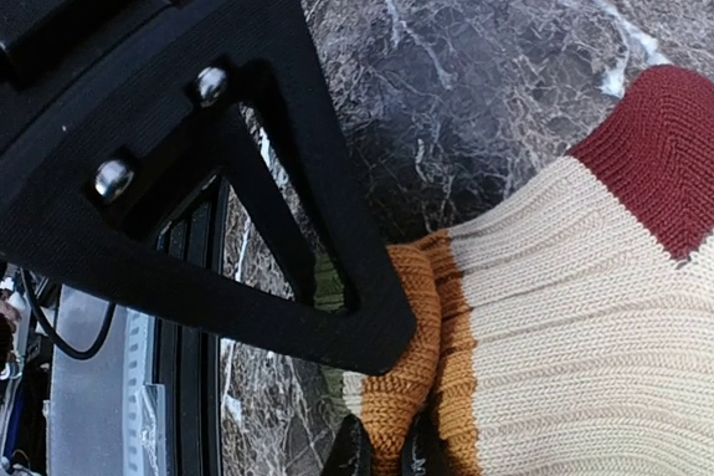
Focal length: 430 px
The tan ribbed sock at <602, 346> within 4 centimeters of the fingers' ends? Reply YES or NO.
NO
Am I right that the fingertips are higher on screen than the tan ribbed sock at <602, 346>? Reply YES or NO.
NO
